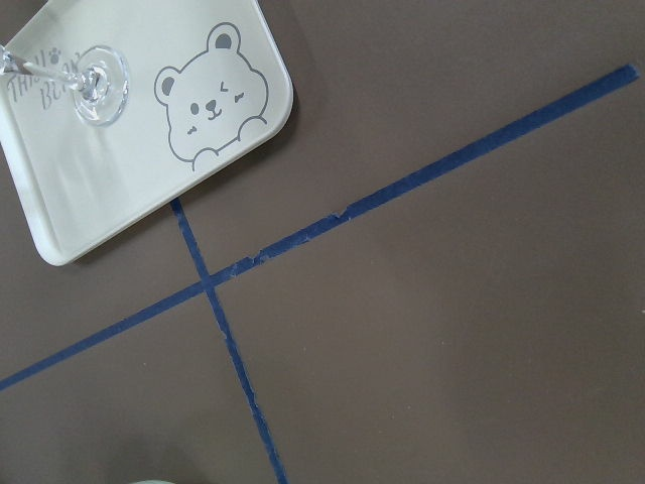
* **measured depth of the spot at (383, 347) (centimetres):** 32.5
* **estimated 3D distance, the spot at (631, 316) to the spot at (537, 71) (centimetres):** 15.1
* **the spot at (631, 316)-the spot at (117, 52) closer to camera:** spot at (631, 316)
* **the spot at (23, 324) observed depth (centimetres):** 48.9
* **distance from the spot at (117, 52) to the spot at (370, 131) (centimetres):** 24.6
* **camera range to the spot at (537, 71) (centimetres):** 27.4
* **distance camera to the spot at (120, 154) (centimetres):** 41.3
* **sensor-to-spot at (370, 131) distance (centimetres):** 31.8
